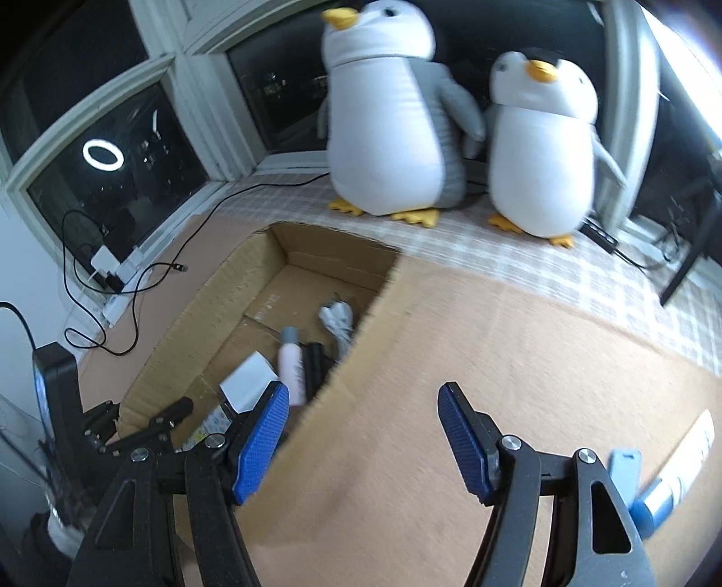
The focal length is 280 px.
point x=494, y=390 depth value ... 0.187m
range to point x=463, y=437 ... 0.082m
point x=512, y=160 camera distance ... 0.210m
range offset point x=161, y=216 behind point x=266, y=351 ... 0.223m
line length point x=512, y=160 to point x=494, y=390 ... 0.212m
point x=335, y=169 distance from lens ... 0.314m
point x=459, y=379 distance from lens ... 0.199m
